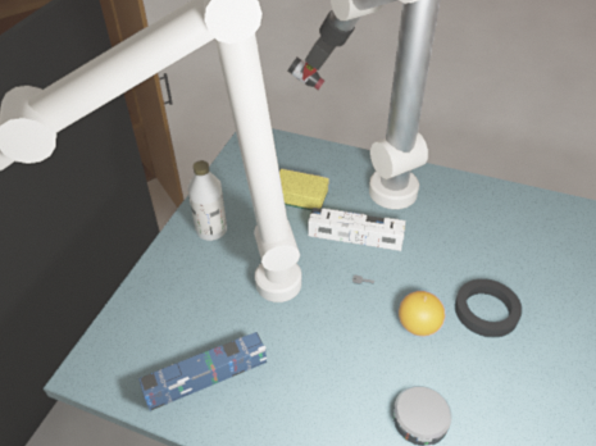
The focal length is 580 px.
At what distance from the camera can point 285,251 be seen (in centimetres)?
97.2

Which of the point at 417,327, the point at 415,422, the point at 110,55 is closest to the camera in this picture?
the point at 110,55

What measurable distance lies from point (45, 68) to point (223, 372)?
79.3 centimetres

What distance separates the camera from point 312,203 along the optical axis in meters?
1.21

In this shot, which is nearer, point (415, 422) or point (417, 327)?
point (415, 422)

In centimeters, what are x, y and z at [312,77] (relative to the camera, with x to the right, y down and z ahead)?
(3.4, -35.4, 140.7)

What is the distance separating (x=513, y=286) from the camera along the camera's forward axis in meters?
1.08

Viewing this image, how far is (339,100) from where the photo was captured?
2644 millimetres

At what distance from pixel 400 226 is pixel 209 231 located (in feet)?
1.24

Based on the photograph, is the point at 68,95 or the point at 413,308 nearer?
the point at 68,95

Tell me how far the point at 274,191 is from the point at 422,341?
0.37 meters

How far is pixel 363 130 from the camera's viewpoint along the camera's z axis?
2488 millimetres

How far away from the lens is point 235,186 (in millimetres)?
1280

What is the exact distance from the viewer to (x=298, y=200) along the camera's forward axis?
121.4 centimetres

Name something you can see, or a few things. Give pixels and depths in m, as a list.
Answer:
- bottle (206, 203): 1.094 m
- box (356, 228): 1.131 m

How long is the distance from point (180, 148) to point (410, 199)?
1.43 meters

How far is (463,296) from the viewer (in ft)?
3.40

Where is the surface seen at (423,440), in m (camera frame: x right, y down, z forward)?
(0.184, 0.318, 0.854)
